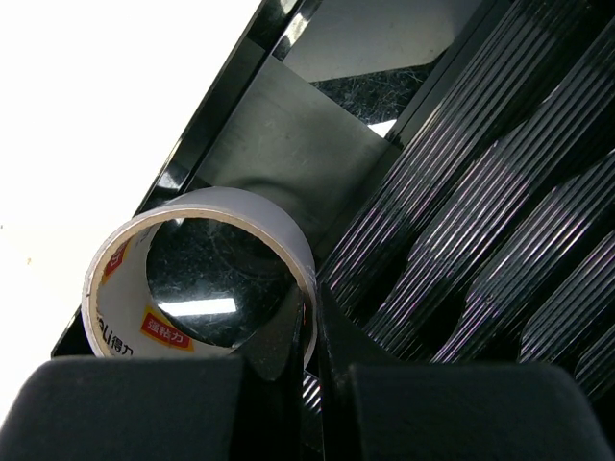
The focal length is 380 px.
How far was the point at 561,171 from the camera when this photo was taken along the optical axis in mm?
212

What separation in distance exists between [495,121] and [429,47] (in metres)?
0.06

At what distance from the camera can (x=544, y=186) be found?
8.42 inches

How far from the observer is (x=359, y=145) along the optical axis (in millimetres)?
217

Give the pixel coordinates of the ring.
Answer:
(245, 209)

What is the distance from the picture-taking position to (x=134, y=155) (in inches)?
8.76

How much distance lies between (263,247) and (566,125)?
18.4cm

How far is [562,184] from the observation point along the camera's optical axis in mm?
213

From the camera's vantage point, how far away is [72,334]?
0.20 metres

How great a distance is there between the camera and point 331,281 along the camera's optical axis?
9.01 inches

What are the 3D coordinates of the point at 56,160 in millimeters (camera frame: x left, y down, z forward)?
(156, -46, 225)

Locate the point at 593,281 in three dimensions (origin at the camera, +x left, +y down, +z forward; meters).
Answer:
(-0.167, 0.027, 0.225)

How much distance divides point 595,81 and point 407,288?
0.15 metres

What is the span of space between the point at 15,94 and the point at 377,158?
213mm

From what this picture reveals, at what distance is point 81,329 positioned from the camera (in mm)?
198

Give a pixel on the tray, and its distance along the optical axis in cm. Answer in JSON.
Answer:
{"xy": [461, 192], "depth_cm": 21.4}

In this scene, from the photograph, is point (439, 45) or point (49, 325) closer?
point (439, 45)

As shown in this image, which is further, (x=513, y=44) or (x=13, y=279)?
(x=13, y=279)

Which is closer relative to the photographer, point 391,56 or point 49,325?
point 391,56
